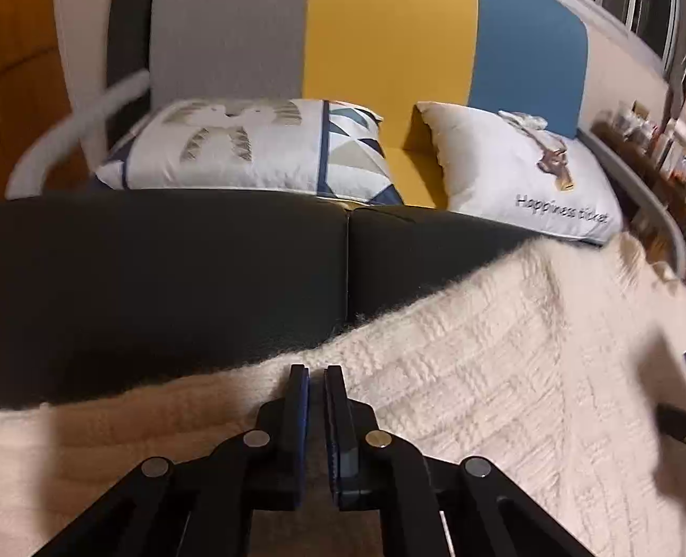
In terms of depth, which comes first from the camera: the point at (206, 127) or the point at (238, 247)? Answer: The point at (238, 247)
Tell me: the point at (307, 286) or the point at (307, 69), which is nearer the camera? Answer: The point at (307, 286)
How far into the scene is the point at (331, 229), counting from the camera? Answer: About 20.5 centimeters
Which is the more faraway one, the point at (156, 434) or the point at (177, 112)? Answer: The point at (177, 112)
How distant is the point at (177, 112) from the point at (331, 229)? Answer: About 45.5 centimeters
